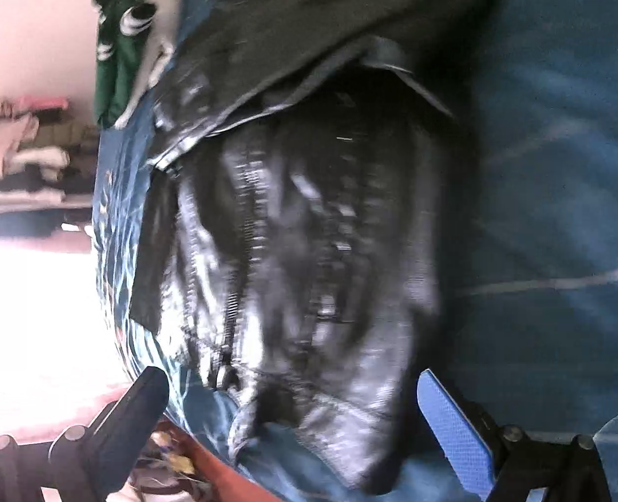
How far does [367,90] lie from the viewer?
174 millimetres

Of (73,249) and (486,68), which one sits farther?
(73,249)

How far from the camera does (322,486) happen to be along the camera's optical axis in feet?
0.601

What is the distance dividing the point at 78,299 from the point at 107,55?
1.663 metres

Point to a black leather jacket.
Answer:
[299,240]

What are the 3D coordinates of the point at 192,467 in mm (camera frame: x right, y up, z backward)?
(-737, -1386, -1477)

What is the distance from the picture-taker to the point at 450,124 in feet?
0.462

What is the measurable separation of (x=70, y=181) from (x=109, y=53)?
1.392 metres

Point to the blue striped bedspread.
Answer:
(576, 220)

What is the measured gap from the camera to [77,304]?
148.3 centimetres

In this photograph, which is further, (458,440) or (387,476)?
(387,476)

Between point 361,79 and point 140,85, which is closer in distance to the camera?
point 361,79

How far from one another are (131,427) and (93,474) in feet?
0.077

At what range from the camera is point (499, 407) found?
0.115 meters

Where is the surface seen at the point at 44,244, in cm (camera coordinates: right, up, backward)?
(-149.7, 7.7, -123.7)

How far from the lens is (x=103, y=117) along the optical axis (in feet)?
1.820

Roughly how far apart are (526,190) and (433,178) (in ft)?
0.167

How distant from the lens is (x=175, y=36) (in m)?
0.426

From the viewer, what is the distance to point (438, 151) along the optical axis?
14.6 centimetres
